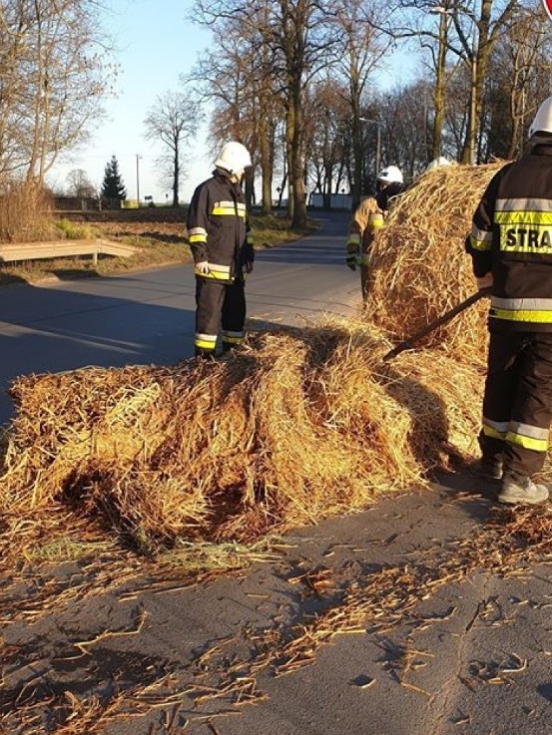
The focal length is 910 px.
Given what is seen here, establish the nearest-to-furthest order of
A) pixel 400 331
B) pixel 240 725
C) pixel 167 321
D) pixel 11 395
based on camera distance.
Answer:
pixel 240 725
pixel 11 395
pixel 400 331
pixel 167 321

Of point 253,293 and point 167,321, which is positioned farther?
point 253,293

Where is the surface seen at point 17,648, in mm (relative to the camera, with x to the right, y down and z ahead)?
(-1043, 1135, 3640)

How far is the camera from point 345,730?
297 cm

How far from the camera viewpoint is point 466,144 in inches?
1335

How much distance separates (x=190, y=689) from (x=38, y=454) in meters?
2.39

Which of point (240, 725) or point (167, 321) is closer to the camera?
point (240, 725)

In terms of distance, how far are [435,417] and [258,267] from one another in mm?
19356

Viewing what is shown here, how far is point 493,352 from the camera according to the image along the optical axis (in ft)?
18.2

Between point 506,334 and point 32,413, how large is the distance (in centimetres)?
283

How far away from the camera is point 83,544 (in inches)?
185

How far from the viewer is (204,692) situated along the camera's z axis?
322cm

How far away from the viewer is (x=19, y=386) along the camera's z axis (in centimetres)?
558

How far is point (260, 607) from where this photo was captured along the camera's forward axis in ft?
12.9

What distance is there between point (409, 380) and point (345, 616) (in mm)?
2538

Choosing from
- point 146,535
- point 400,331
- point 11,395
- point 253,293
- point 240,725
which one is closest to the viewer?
point 240,725

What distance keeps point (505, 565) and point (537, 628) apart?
2.11 ft

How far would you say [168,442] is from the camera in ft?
17.4

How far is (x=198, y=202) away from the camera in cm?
865

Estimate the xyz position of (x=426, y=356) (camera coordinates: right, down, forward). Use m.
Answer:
(1.09, -0.08, 6.59)

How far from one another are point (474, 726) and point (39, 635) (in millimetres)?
1834

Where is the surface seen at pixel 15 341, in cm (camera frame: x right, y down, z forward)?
(-329, -32, 1173)

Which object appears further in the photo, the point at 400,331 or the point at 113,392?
the point at 400,331
